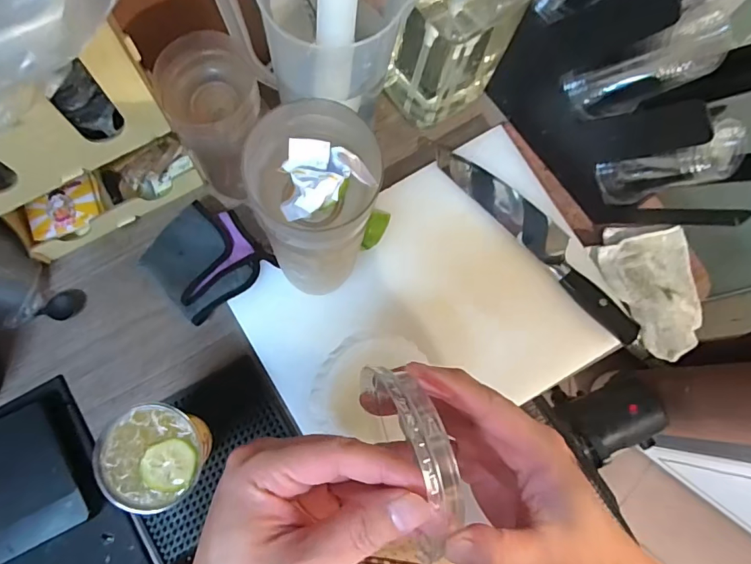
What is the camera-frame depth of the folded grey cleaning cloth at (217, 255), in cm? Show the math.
Opposite edges: (164, 290), (254, 218)
True size across the view ≈ 13.6 cm
Size in pixels = √((254 - 164)² + (290 - 218)²) = 115 px
Focal length ≈ 470 px
Distance from the camera = focal length × true size / size in pixels = 470 × 13.6 / 115 = 55.6 cm
